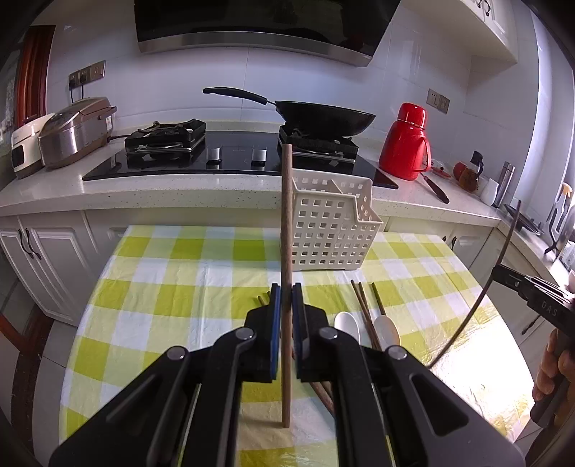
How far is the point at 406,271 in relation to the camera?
0.404m

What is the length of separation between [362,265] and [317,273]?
0.097 metres

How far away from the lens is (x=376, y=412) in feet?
0.134

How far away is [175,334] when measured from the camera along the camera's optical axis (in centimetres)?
23.9

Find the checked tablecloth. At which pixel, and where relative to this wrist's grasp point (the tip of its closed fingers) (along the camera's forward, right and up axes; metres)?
[173, 284], offset (0.174, -0.174, -0.039)

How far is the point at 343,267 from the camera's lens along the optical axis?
378 mm

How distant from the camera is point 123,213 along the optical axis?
382mm

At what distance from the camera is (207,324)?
263 mm

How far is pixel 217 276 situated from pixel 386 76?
1064 mm

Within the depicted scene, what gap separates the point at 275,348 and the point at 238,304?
0.776 ft

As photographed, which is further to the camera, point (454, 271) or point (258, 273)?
point (454, 271)

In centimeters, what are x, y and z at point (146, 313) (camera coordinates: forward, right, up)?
(25.3, -19.6, -10.8)

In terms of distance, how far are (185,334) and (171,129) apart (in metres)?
0.536

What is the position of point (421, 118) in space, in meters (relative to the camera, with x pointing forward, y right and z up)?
(0.504, 0.406, 0.355)

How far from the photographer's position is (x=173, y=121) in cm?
76.7

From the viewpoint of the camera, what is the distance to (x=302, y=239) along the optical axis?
1.061ft

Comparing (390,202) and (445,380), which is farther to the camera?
(390,202)

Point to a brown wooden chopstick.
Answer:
(286, 230)

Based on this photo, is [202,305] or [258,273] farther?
[258,273]
